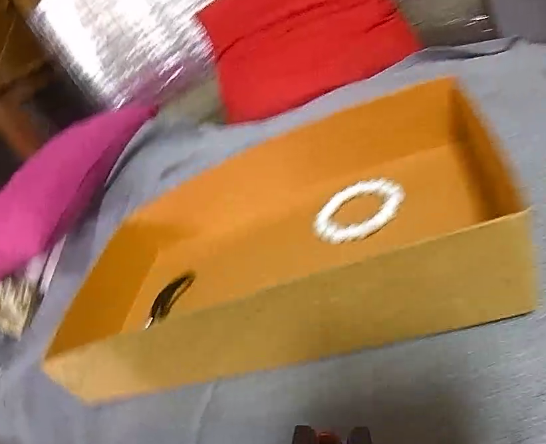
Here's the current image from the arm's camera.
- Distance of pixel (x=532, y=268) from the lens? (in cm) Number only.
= 15.5
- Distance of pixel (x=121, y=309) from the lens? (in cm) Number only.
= 40.1
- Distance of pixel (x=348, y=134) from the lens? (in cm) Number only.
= 34.4
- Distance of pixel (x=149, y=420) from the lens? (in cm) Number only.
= 26.4
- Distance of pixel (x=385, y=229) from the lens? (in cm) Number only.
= 27.5
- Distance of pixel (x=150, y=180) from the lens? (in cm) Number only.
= 64.9
